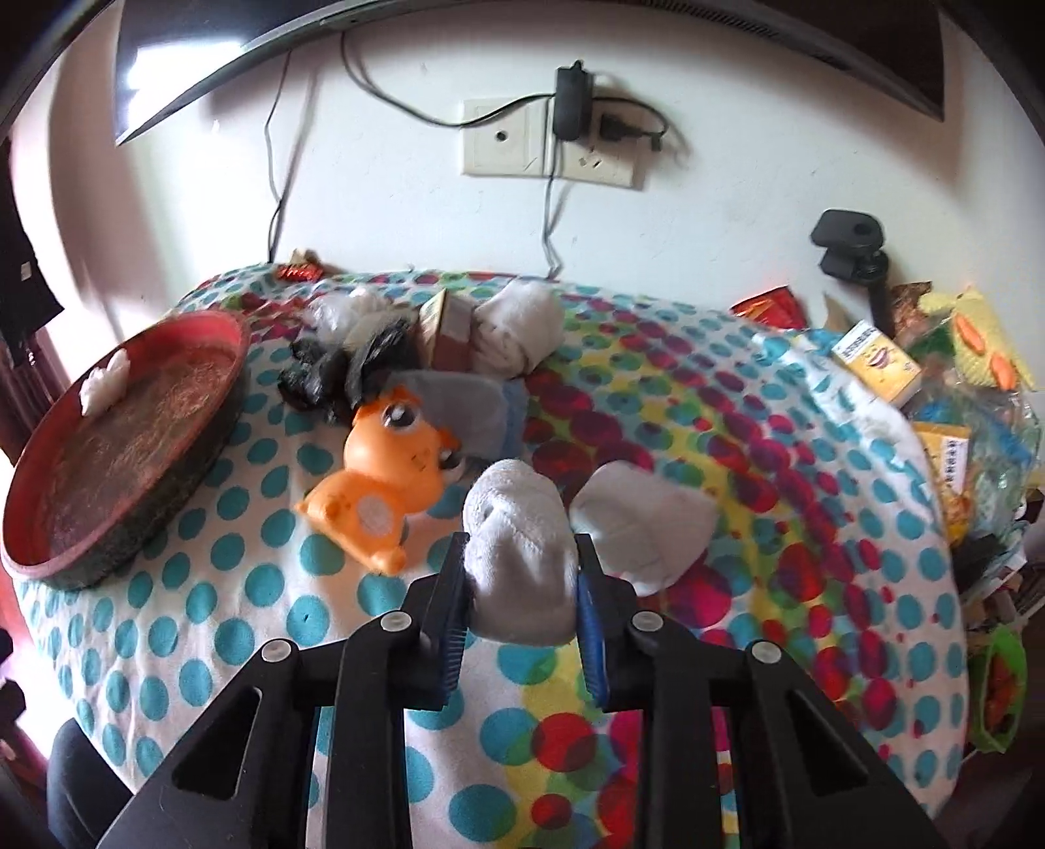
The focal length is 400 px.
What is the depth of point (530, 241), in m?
0.387
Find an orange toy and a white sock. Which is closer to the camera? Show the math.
Orange toy: pixel (397, 458), depth ~ 16.1 cm
White sock: pixel (520, 552), depth ~ 10.3 cm
Depths: 10.3 < 16.1
Answer: white sock
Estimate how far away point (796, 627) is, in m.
0.147
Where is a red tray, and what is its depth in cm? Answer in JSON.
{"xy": [187, 358], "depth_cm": 30.9}
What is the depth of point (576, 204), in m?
0.349
